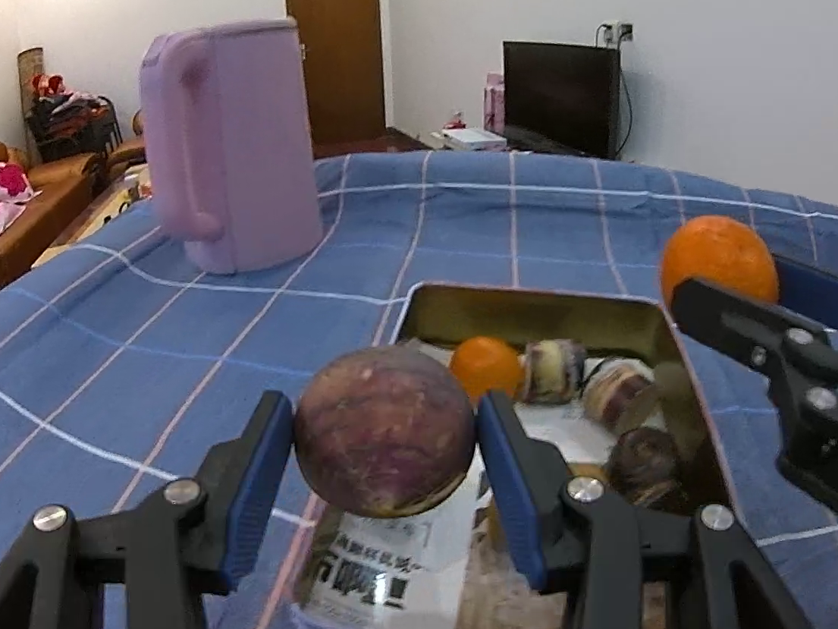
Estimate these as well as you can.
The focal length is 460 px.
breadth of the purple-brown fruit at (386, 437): 4.5 cm.
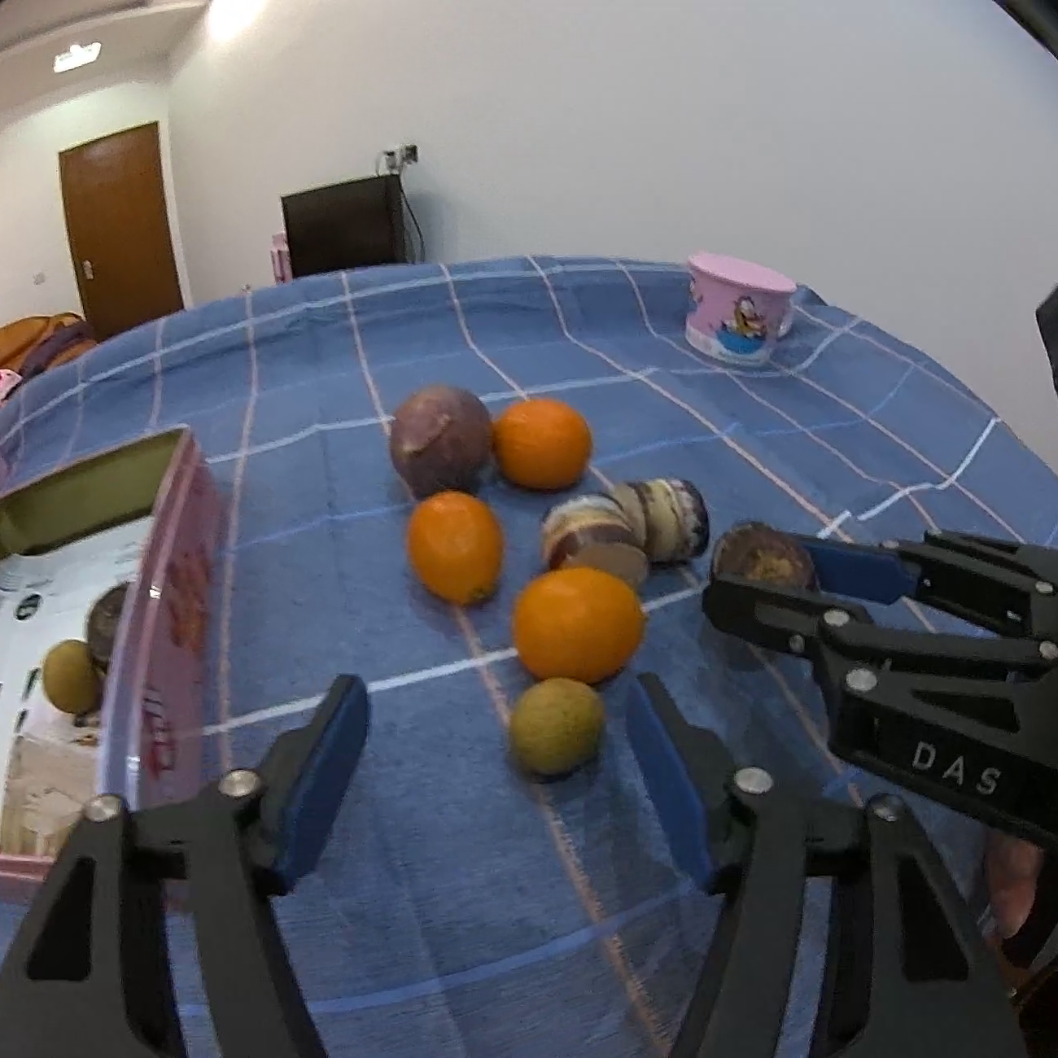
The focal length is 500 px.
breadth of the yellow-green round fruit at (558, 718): 2.5 cm.
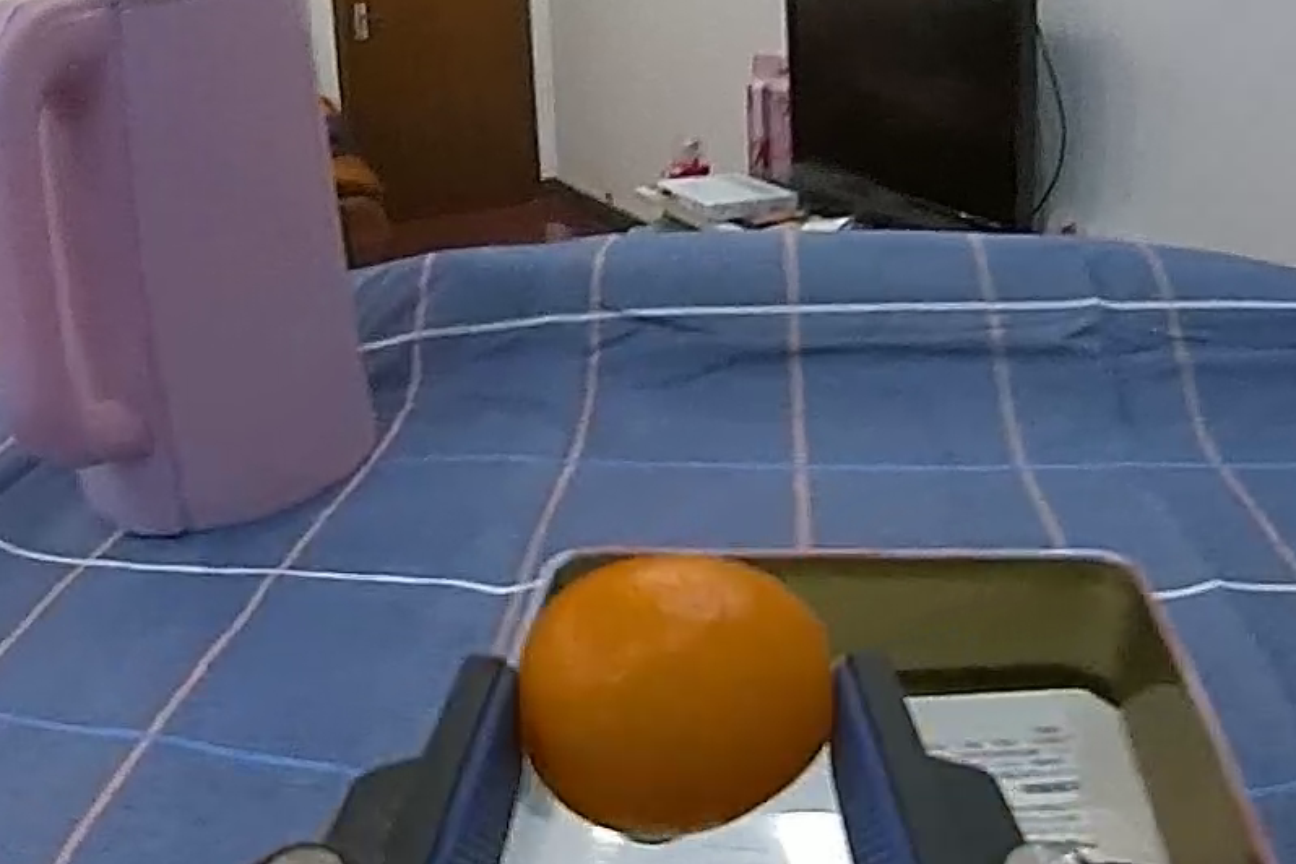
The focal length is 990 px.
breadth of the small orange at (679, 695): 3.6 cm.
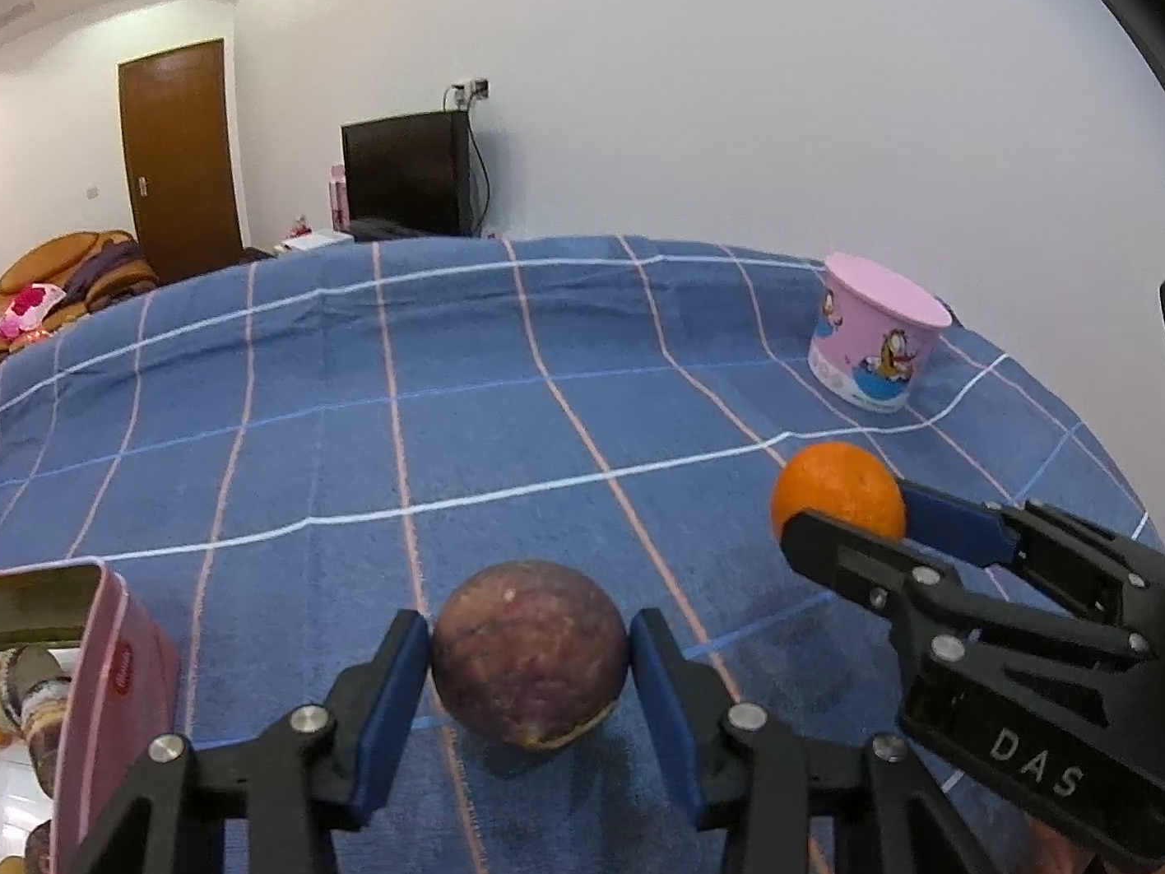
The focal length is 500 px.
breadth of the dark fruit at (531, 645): 4.5 cm.
